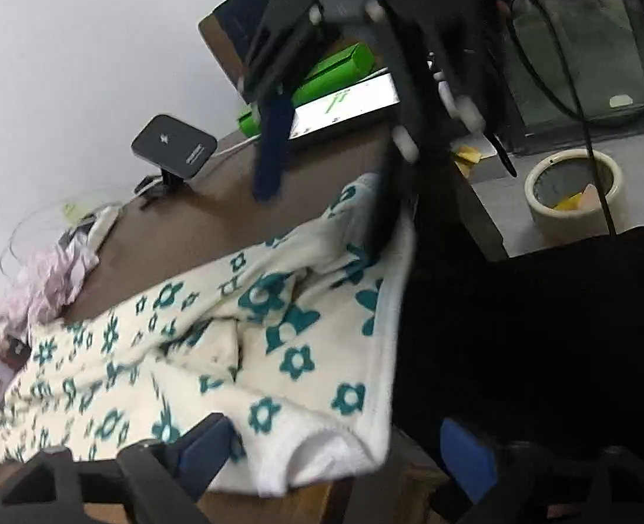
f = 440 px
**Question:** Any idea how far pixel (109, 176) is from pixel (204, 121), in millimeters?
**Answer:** 325 mm.

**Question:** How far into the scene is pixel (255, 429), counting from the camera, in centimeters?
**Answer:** 15.2 cm.

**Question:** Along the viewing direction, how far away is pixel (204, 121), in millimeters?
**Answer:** 1121 mm.

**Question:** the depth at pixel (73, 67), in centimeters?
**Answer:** 86.0 cm.

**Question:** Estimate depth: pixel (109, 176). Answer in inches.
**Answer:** 35.7 in.

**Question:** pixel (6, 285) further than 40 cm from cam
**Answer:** Yep.

